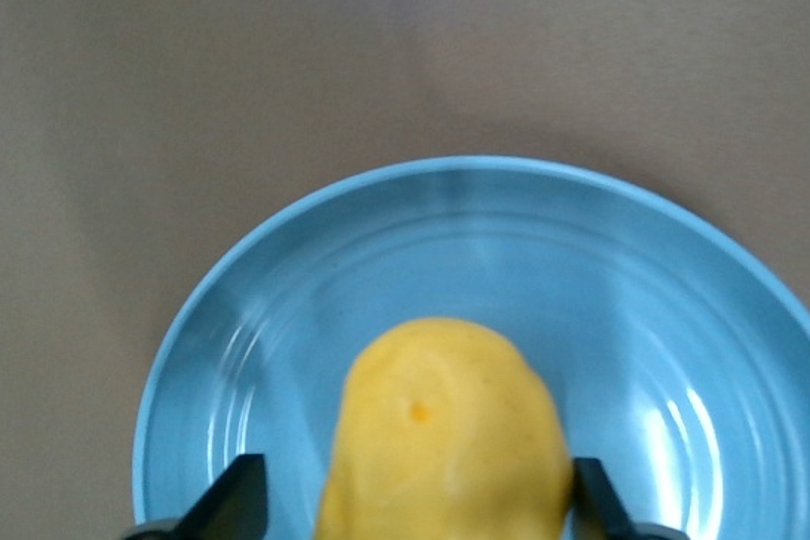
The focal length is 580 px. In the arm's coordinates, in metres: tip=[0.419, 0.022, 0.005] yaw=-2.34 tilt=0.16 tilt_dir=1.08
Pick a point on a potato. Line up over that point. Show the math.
Potato: pixel (436, 472)
Spot straight below the gripper: (424, 475)
Gap right in the picture ≈ 0.011 m
Gap up in the picture ≈ 0.022 m
Picture right, in the arm's axes = (cos(yaw), sin(yaw)) = (cos(-2.34), sin(-2.34)) = (-0.696, -0.718)
Picture up, in the arm's axes = (-sin(yaw), cos(yaw)) = (0.718, -0.696)
Move = gap right × picture right + gap up × picture up = 0.011 × (-0.696, -0.718) + 0.022 × (0.718, -0.696) = (0.008, -0.023) m
New position = tip + move = (0.419, 0.022) + (0.008, -0.023) = (0.427, -0.001) m
Distance to move = √(0.008² + (-0.023)²) = 0.024 m
Lined up to begin with (within 0.02 m)? 0.024 ≥ 0.02, so no
